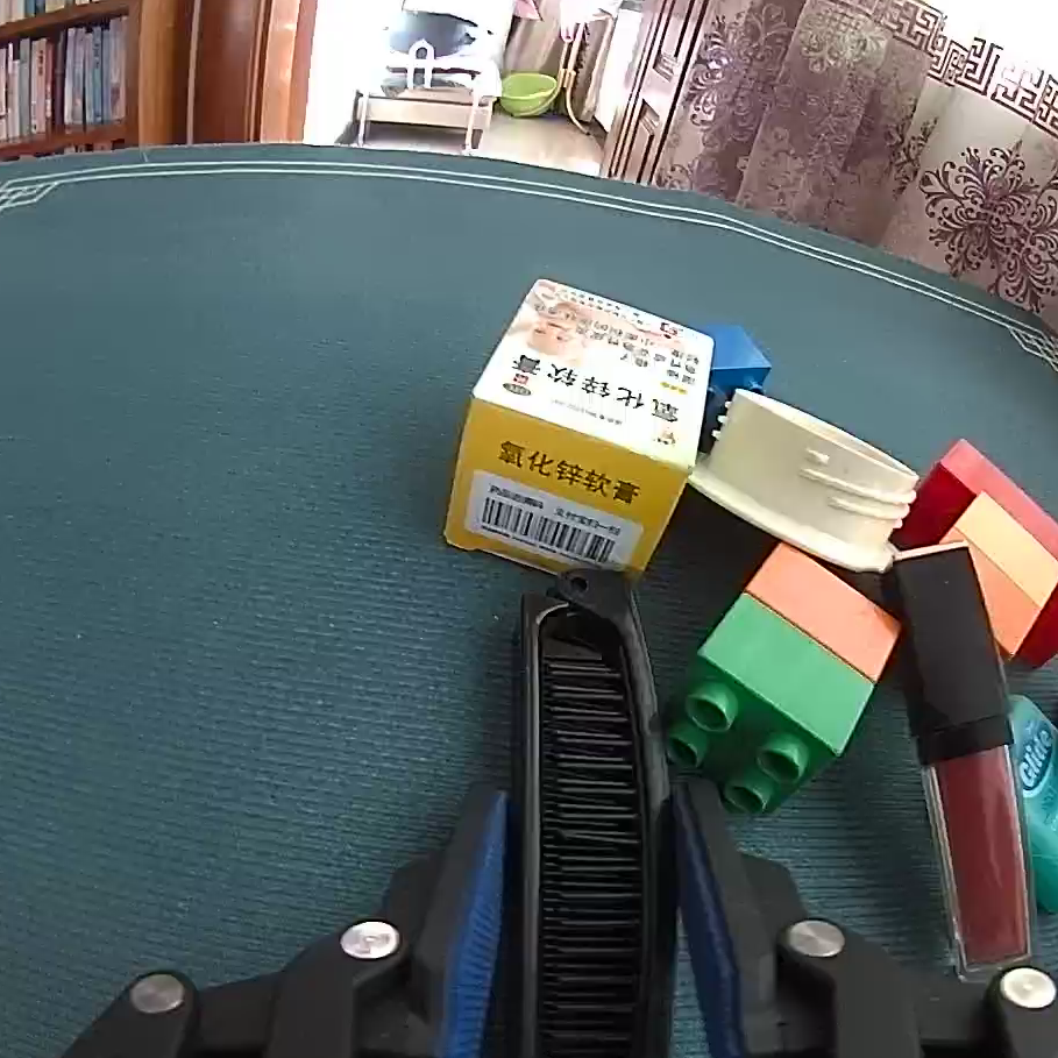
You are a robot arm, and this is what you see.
Operator: Would 'it's to the right of the lip gloss located at (946,657)' be a correct hint for locating the green-orange block located at (772,704) in this photo?
Robot: No
Operator: A vertical line starts at the photo's centre and slides sideways. To cross the green-orange block located at (772,704) before reaching a side edge, which way should it slide, right or left?
Robot: Right
